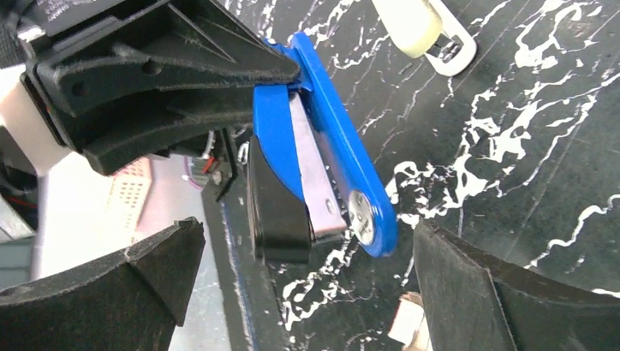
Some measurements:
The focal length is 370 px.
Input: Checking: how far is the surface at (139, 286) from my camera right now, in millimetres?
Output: 99 mm
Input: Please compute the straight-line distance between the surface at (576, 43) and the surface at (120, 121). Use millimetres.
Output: 256 mm
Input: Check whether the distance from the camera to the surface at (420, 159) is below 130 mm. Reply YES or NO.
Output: NO
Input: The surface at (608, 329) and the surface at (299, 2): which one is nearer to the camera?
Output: the surface at (608, 329)
